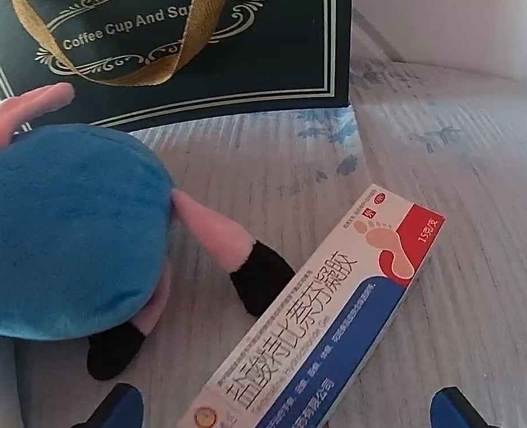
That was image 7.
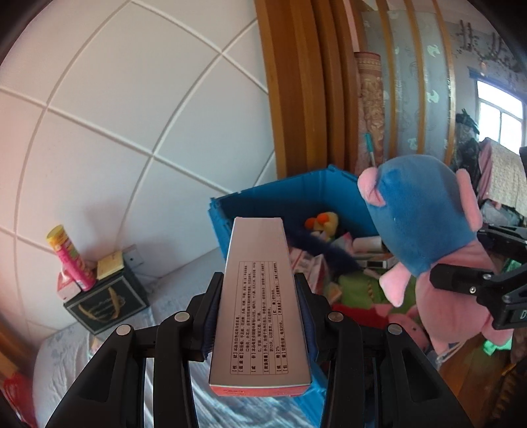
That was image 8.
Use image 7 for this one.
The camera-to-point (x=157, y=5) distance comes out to 8 inches.
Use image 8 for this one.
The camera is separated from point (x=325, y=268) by 16 inches.
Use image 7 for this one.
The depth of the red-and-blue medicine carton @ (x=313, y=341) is 4 inches.
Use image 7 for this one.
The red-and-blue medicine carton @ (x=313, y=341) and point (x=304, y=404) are 1 inch apart.
